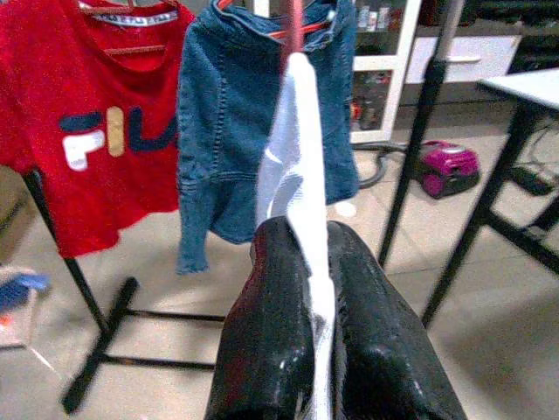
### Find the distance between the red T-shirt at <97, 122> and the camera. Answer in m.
0.539

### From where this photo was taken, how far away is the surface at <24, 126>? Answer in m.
0.484

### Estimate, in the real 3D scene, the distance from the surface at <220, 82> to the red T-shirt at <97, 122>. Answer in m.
0.251

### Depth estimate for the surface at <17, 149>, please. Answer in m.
0.497

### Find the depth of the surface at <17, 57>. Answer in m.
0.444

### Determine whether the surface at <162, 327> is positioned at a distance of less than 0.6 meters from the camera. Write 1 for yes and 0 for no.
0

